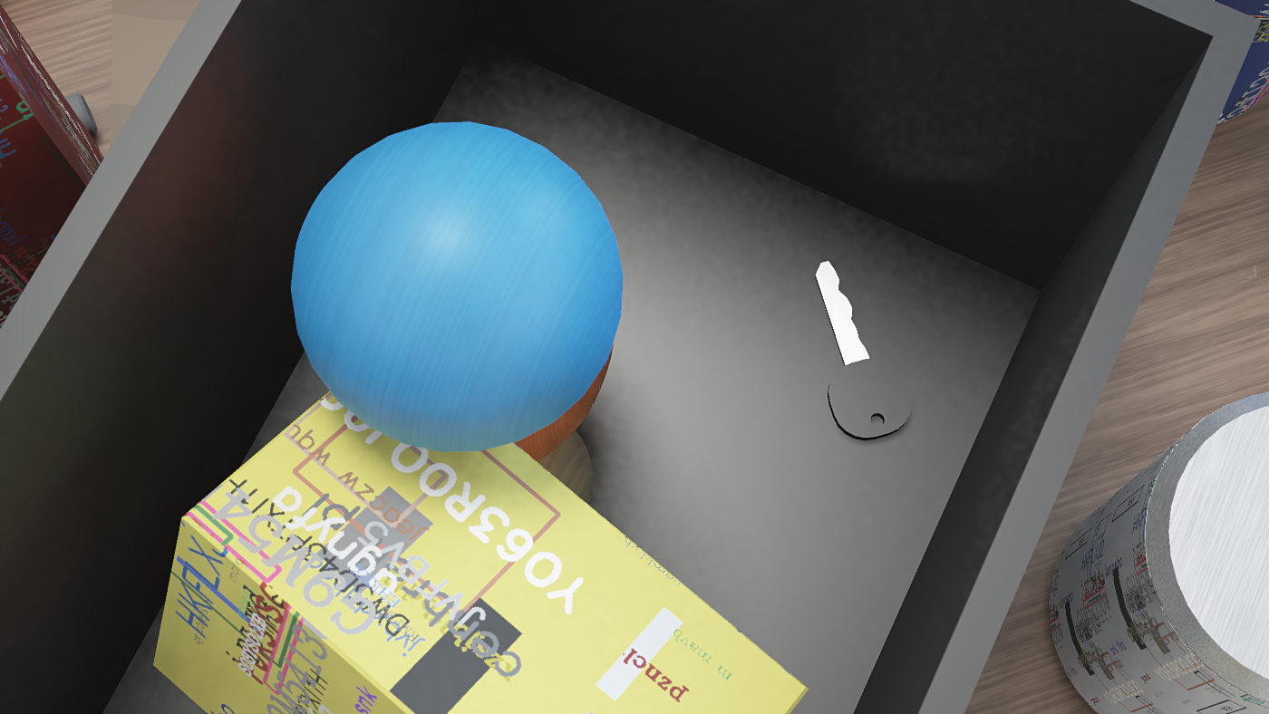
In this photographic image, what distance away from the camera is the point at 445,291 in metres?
0.357

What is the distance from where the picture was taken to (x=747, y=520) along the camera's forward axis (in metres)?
0.530

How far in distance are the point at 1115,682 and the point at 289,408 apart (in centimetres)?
23.9

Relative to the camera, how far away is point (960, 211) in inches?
20.67

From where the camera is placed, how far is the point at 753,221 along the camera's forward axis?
0.555 m

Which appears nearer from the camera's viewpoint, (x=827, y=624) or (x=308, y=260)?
(x=308, y=260)

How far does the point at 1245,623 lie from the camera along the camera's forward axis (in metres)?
0.416

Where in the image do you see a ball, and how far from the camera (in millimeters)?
(457,286), 357 millimeters

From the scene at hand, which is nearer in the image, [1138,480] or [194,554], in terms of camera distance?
[194,554]

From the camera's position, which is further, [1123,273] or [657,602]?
[657,602]

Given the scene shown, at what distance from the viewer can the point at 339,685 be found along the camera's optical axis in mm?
386

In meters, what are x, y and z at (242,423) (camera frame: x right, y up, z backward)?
(-0.108, -0.018, -0.518)

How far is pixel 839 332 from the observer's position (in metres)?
0.543

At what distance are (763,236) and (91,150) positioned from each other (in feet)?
0.631

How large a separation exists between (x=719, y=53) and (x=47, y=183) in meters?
0.181

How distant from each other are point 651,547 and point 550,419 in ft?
0.496

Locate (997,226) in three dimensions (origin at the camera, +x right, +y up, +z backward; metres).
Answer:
(0.101, 0.036, -0.523)

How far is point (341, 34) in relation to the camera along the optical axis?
1.496ft
